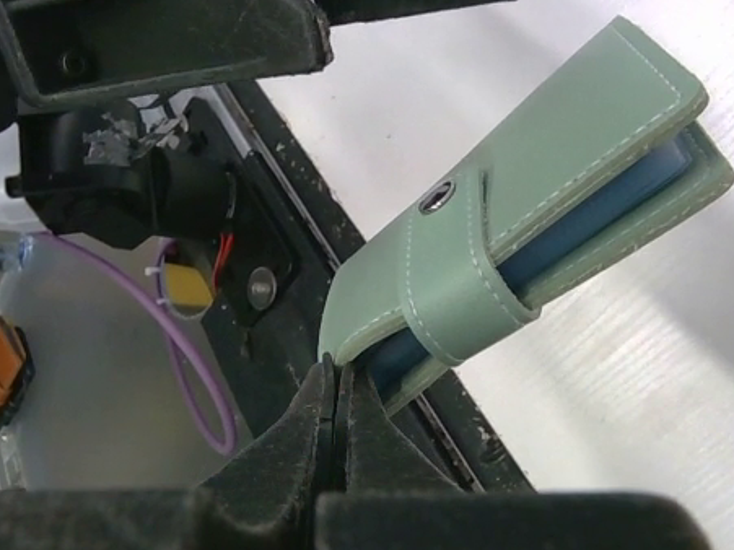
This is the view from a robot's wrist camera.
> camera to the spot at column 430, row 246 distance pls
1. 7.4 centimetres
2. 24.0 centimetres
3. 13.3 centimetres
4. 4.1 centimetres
3. 13.3 centimetres
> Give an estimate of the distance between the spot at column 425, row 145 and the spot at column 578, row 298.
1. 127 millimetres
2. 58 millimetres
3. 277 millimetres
1. 127 millimetres
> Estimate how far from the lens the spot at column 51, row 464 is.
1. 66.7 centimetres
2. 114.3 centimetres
1. 66.7 centimetres
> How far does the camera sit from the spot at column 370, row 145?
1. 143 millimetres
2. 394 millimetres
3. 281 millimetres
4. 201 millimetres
2. 394 millimetres
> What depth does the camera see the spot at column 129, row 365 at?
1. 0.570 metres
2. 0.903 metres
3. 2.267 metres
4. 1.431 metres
1. 0.570 metres
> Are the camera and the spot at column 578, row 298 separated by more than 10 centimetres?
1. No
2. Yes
2. Yes
